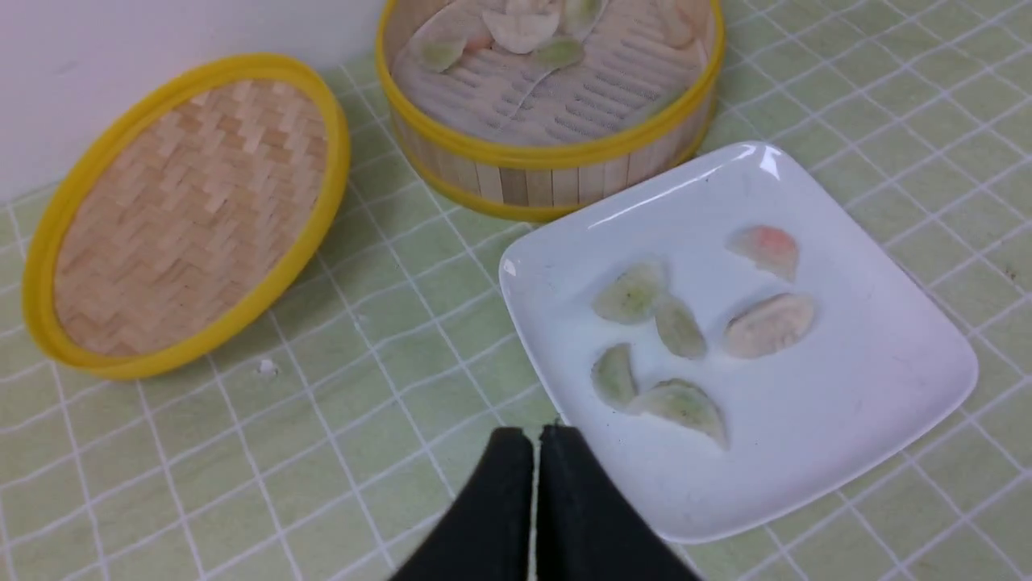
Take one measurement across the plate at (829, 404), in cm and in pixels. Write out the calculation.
Real size ≈ 23.7 cm
Edge pixels: (648, 180), (829, 491)
Size in pixels = √((829 − 648)² + (491 − 180)²) = 360 px
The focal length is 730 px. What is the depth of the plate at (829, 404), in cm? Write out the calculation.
Depth = focal length × real size ÷ size in pixels = 730 × 23.7 ÷ 360 = 48.1 cm
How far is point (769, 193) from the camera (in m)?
0.522
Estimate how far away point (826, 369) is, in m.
0.454
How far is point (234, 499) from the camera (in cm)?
44.1
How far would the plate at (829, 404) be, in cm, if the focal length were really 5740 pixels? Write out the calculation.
Depth = focal length × real size ÷ size in pixels = 5740 × 23.7 ÷ 360 = 377.9 cm
